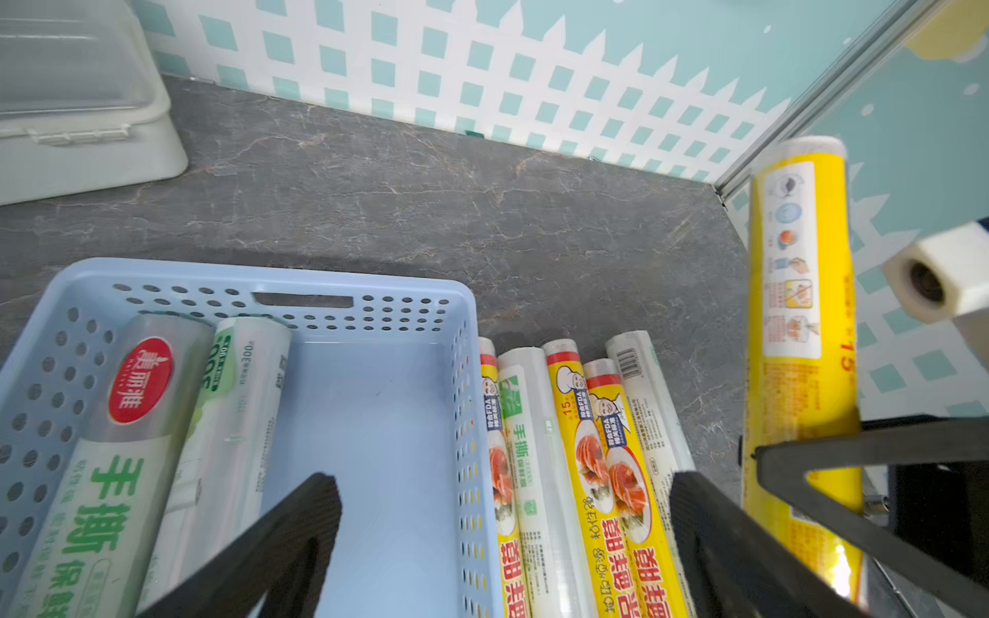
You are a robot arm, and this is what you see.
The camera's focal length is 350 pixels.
**I'd like the distance from the camera to the blue basket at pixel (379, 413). Measure in millimetres. Roughly is fine. Answer in a sentence.**
The distance from the camera to the blue basket is 291 mm.

**How big a vertical shift, in the gripper's frame, aims the gripper at the yellow roll at pixel (801, 284) (millimetres)? Roughly is fine. Answer in a sentence.**
To line the gripper up with the yellow roll at pixel (801, 284) in its own frame, it must move 25 mm up.

**fingers to the red logo how far
Measure in millimetres. Roughly is fine. Answer in a sentence.**
From the fingertips, the distance to the red logo comes to 258 mm.

**Should the TCP slide left or right to align with the blue basket? Answer in a sentence.**
To grasp the blue basket, the jaws have to slide left.

**From the tips of the fingers, how far forward along the approach axis is the yellow roll at pixel (801, 284) (millimetres)? Roughly is fine. Answer in a sentence.**
The axial distance from the jaws to the yellow roll at pixel (801, 284) is 77 mm.

